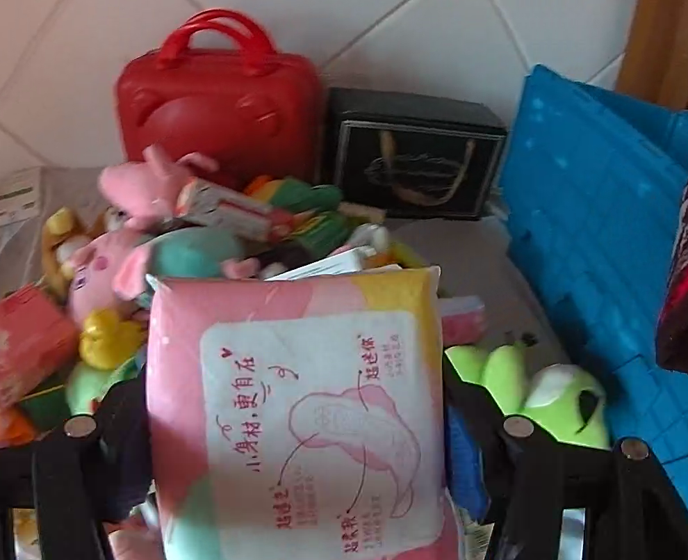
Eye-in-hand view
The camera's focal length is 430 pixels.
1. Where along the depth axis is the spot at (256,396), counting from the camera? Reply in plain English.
The z-distance from the camera to the spot at (256,396) is 8.8 centimetres.
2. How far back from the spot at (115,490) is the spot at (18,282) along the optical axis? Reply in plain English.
The depth gap between the spot at (115,490) and the farther spot at (18,282) is 39.2 centimetres.
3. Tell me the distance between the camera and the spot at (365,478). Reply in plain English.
Along the camera's viewing axis, the spot at (365,478) is 8.9 centimetres out.
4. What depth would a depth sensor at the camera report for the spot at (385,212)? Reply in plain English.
Seen from the camera, the spot at (385,212) lies at a depth of 63.8 centimetres.
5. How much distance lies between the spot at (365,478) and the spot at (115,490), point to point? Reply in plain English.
Taking depth into account, the spot at (365,478) and the spot at (115,490) are 5.3 centimetres apart.
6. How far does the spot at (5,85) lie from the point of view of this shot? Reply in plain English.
In camera coordinates, the spot at (5,85) has a depth of 51.4 centimetres.
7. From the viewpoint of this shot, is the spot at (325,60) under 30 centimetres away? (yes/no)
No.
